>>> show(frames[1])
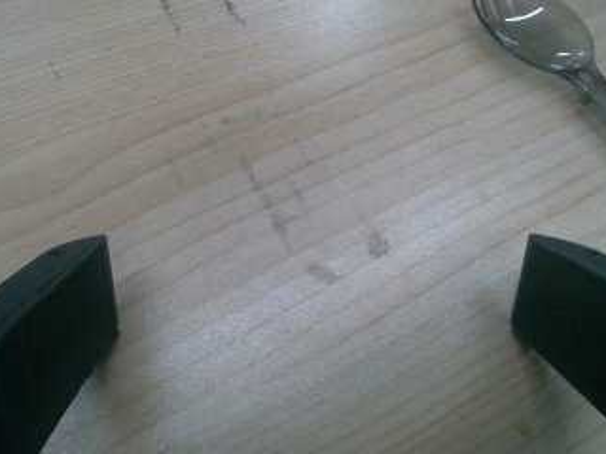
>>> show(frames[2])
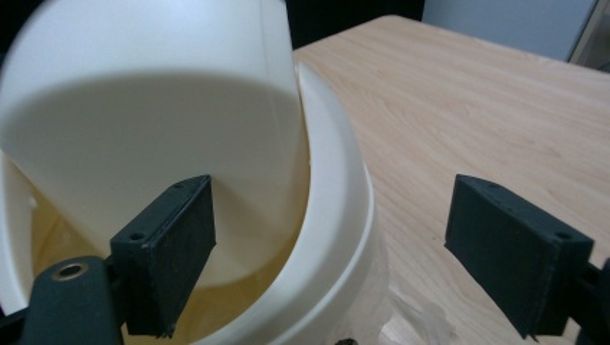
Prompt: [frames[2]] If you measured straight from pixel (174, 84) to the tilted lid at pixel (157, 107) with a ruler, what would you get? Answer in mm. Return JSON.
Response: {"answer_mm": 11}

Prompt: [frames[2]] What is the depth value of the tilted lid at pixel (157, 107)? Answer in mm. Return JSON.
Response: {"answer_mm": 111}

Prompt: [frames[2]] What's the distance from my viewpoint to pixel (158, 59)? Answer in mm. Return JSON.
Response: {"answer_mm": 106}

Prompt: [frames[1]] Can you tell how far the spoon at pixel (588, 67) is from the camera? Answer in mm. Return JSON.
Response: {"answer_mm": 140}

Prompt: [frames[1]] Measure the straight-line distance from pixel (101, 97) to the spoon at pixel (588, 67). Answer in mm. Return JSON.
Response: {"answer_mm": 156}

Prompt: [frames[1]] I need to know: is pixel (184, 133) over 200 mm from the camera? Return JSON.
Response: {"answer": false}

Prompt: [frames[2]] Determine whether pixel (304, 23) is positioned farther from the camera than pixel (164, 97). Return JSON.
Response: {"answer": true}

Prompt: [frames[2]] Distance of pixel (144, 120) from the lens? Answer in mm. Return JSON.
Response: {"answer_mm": 113}

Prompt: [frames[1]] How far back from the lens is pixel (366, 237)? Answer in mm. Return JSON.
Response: {"answer_mm": 110}

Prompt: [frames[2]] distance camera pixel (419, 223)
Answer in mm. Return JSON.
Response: {"answer_mm": 261}

